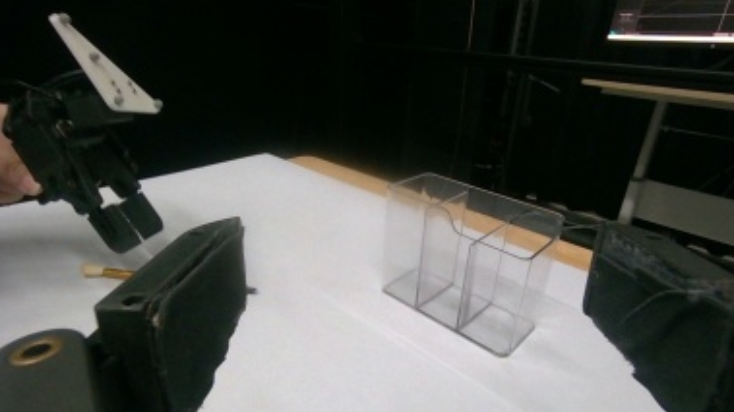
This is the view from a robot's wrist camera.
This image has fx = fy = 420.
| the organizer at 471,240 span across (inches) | 5.0 |
